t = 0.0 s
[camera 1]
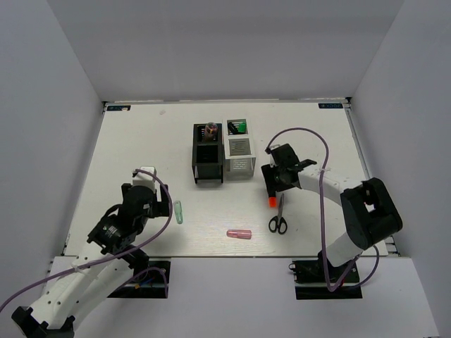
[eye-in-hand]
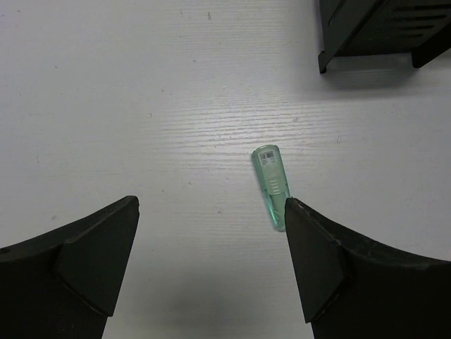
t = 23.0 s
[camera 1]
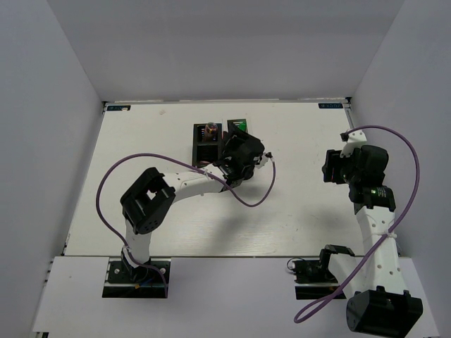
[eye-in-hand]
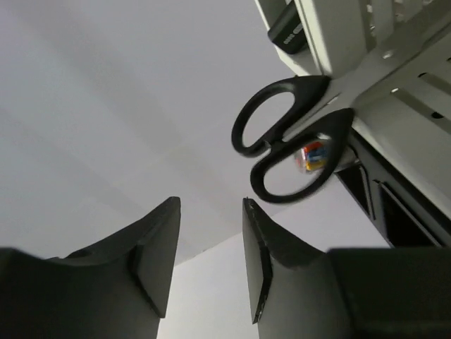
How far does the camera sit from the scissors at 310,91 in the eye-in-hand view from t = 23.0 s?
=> 14.2 cm
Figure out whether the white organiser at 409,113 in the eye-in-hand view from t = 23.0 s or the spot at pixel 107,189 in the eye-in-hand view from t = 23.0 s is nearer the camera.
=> the white organiser at 409,113 in the eye-in-hand view from t = 23.0 s
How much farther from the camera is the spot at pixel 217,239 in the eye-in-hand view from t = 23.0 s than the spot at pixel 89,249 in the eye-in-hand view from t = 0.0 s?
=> 74.9 cm
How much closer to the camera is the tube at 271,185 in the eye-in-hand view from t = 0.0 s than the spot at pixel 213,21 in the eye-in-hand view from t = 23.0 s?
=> 15.5 cm
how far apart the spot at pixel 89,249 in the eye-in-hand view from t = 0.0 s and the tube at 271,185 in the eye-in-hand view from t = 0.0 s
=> 19.7 cm
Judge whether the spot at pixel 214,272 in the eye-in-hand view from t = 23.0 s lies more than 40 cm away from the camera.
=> yes
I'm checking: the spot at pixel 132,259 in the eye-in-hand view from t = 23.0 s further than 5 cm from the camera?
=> yes
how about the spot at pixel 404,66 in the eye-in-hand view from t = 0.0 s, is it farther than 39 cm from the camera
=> no
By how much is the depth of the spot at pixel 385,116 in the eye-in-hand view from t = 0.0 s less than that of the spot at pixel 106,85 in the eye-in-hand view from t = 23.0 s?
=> 16.7 cm
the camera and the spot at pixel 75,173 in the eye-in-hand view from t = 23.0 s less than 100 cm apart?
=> yes
